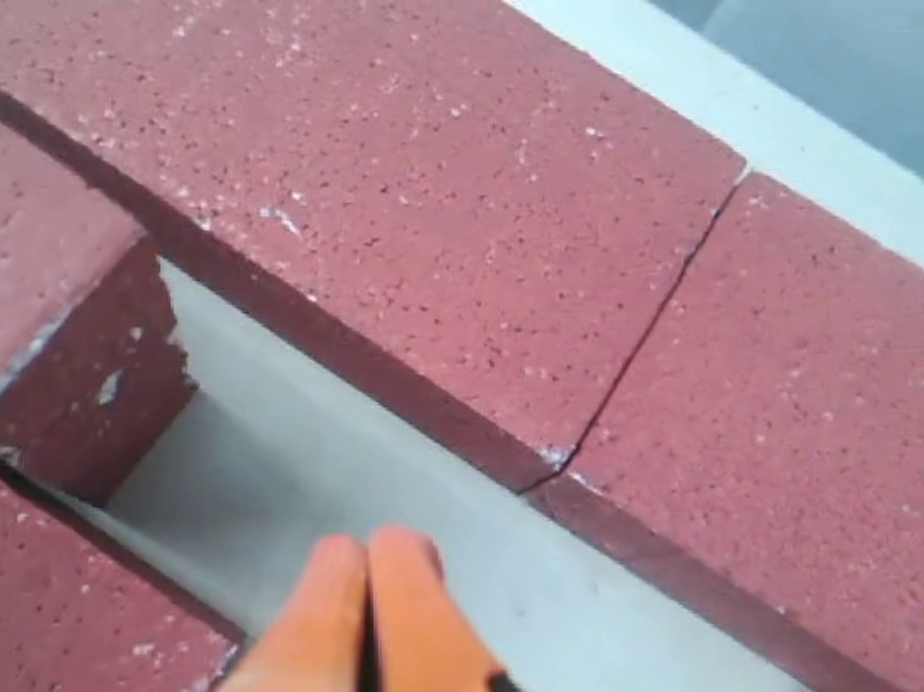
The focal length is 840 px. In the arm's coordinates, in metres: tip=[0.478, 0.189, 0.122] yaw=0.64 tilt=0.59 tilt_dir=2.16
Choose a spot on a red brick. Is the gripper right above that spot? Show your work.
Red brick: pixel (430, 191)
Where the gripper would land: (352, 585)
Error right in the picture ≈ 0.020 m
Error up in the picture ≈ 0.110 m
Picture right, in the arm's axes = (cos(yaw), sin(yaw)) = (cos(0.64), sin(0.64)) = (0.802, 0.597)
Picture up, in the arm's axes = (-sin(yaw), cos(yaw)) = (-0.597, 0.802)
Move = error right × picture right + error up × picture up = 0.020 × (0.802, 0.597) + 0.110 × (-0.597, 0.802) = (-0.050, 0.100) m
Goal = tip + move = (0.478, 0.189) + (-0.050, 0.100) = (0.428, 0.289) m
Length of the move = √((-0.050)² + 0.100²) = 0.112 m
Lined up (within 0.02 m)? 0.112 ≥ 0.02, so no
